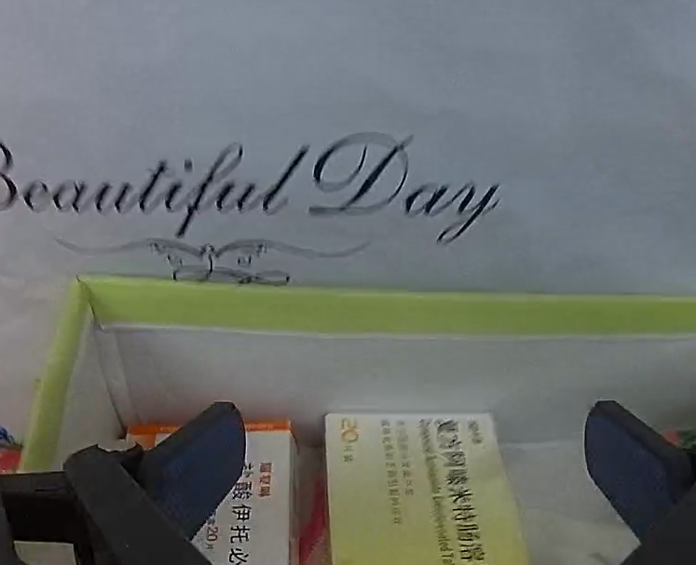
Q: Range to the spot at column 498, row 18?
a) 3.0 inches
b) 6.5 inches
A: b
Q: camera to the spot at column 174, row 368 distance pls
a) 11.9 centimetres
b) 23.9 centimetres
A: b
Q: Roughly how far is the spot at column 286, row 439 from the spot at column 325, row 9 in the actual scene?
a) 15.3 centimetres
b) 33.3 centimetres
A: a
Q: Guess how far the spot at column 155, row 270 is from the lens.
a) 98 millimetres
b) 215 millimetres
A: b
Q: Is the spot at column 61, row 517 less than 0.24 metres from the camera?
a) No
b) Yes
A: b
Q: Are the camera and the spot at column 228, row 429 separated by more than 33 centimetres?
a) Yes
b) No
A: b
